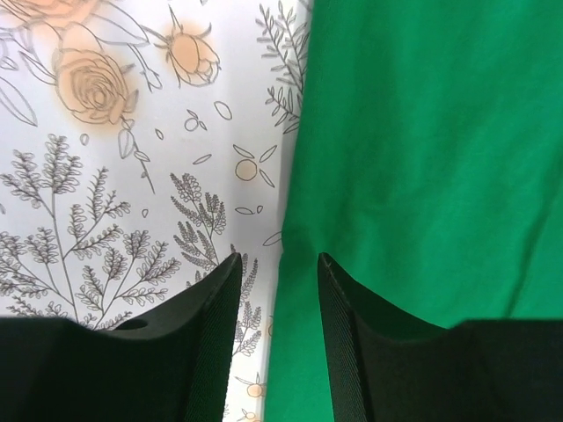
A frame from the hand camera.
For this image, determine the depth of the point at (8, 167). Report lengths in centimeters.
13.9cm
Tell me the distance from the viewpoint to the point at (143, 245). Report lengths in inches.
6.2in
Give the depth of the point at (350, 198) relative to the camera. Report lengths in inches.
5.9in
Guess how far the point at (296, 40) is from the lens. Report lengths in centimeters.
12.5cm
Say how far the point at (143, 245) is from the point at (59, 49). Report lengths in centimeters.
8.3cm
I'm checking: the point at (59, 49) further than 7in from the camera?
no
